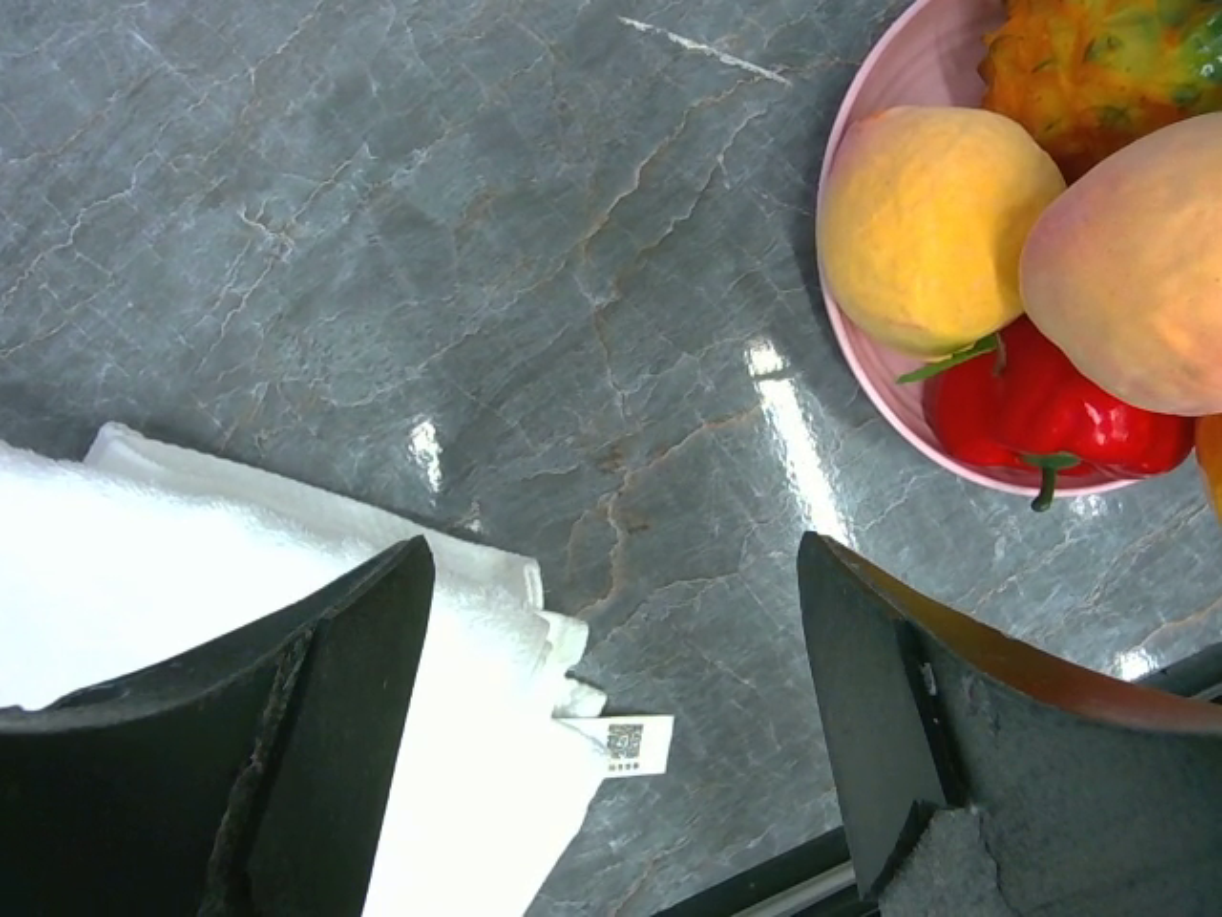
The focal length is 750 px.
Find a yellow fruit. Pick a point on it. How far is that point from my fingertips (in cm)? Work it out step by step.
Where the fingertips would meet: at (613, 554), depth ≈ 14.9 cm
Yellow fruit: at (936, 191), depth ≈ 21.2 cm
Forward = object depth − fingertip depth = 21.2 − 14.9 = 6.3 cm
Right of the fingertips ≈ 9.1 cm
Down from the fingertips ≈ -9.5 cm
Distance = √(forward² + right² + down²) = √(6.3² + 9.1² + (-9.5)²) = 14.6 cm
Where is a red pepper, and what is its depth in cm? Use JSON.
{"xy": [1016, 405], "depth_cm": 24.5}
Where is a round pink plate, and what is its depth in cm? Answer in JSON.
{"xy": [927, 58], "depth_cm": 27.1}
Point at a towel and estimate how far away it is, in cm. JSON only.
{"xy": [493, 784], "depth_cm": 25.4}
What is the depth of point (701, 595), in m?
0.298
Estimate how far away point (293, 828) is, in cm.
8.6
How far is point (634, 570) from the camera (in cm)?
29.3
